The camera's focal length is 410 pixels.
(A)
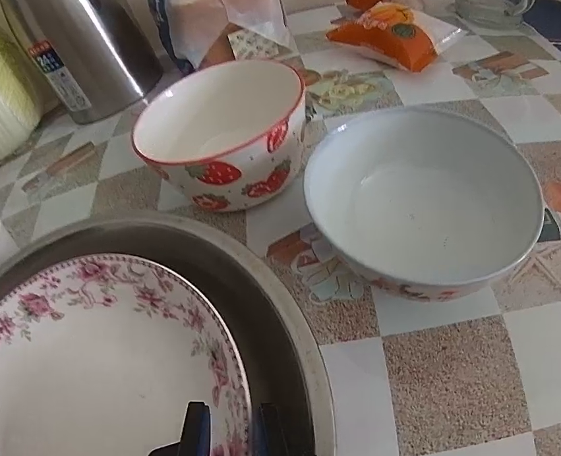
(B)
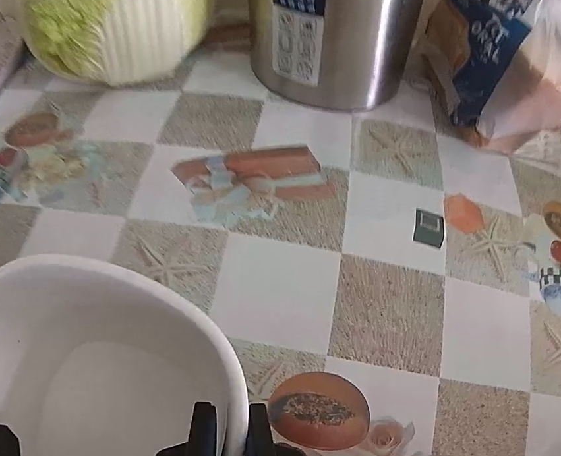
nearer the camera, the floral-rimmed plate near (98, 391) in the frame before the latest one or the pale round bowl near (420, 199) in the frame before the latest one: the floral-rimmed plate
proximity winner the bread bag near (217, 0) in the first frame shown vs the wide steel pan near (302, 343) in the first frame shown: the wide steel pan
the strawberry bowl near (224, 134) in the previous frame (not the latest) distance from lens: 0.306 m
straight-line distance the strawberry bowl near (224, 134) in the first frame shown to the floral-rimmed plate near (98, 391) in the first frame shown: 0.209 m
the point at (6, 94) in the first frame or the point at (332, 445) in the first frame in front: the point at (332, 445) in the first frame
